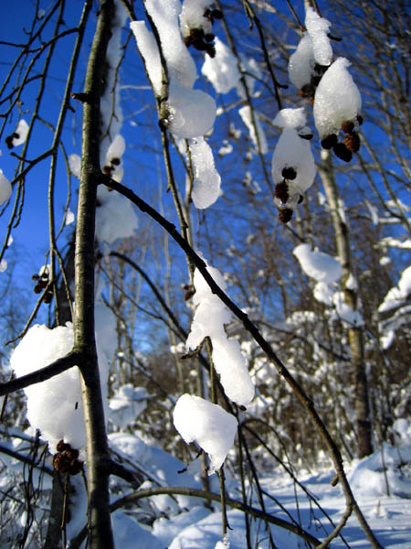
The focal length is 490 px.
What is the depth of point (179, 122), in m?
0.389
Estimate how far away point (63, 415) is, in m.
0.374
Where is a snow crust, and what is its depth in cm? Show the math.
Position in the image: (219, 339)
Endpoints: (195, 270), (243, 405)
Size in pixels = sqrt((243 - 195)^2 + (405 - 270)^2) = 143 px
Physical size: about 11.8 cm
Depth = focal length * physical size / size in pixels = 490 * 11.8 / 143 = 40.4 cm
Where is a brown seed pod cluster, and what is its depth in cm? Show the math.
Position in the image: (203, 37)
Endpoints: (198, 50), (215, 9)
Size in pixels = sqrt((215 - 198)^2 + (50 - 9)^2) = 44 px
Physical size: about 4.2 cm
Depth = focal length * physical size / size in pixels = 490 * 4.2 / 44 = 46.8 cm
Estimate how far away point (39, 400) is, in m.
0.382
